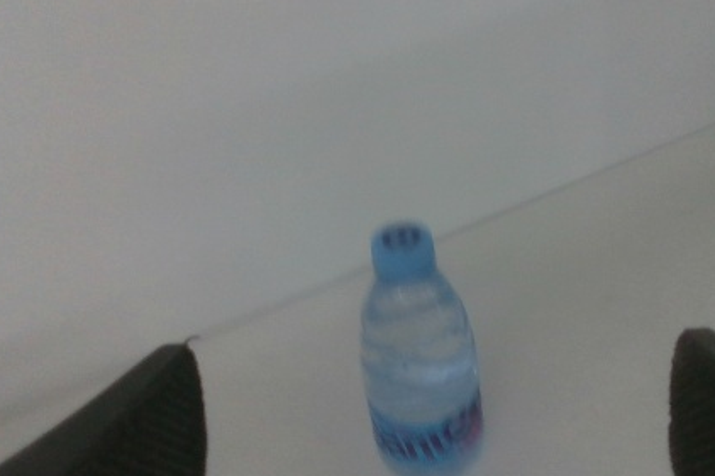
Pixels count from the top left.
How far are the tips of the gripper jaws from the bottle? Give it in cm.
Answer:
27 centimetres
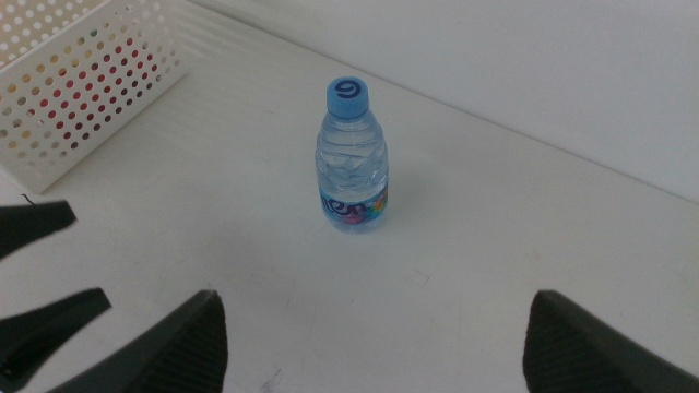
How far are the tips of the gripper jaws from the bottle? Give it in cm.
Answer:
28 centimetres
